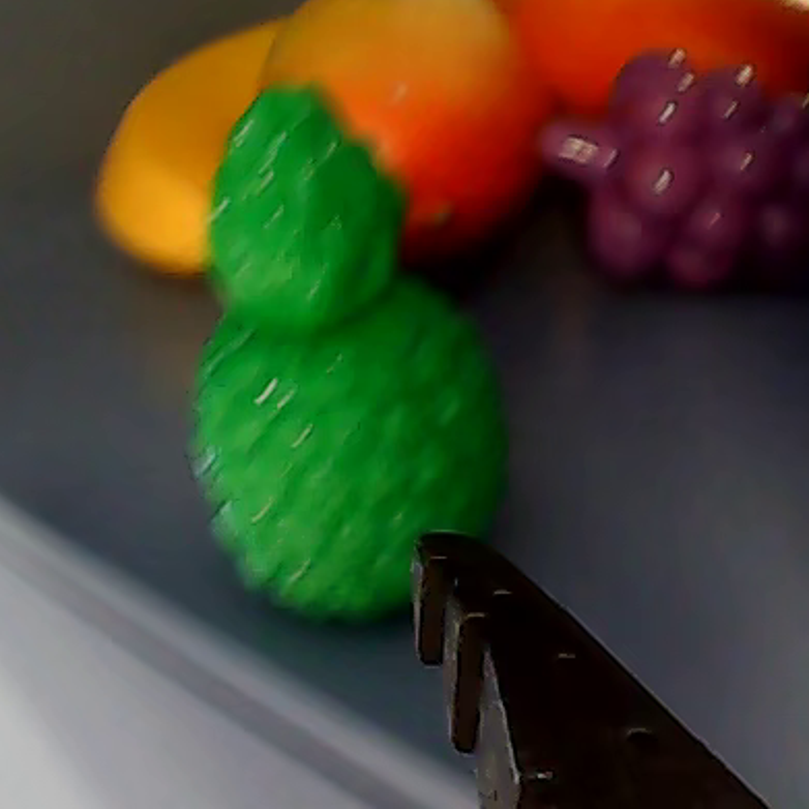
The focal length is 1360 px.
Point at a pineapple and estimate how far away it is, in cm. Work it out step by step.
Pixel: (348, 410)
Edge pixels: (339, 617), (368, 152)
Size in pixels = sqrt((368 - 339)^2 + (617 - 152)^2) = 466 px
Physical size ≈ 6.4 cm
Depth = focal length * physical size / size in pixels = 1360 * 6.4 / 466 = 18.7 cm
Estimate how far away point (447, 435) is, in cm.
17.8
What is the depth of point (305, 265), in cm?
17.3
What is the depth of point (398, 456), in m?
0.175
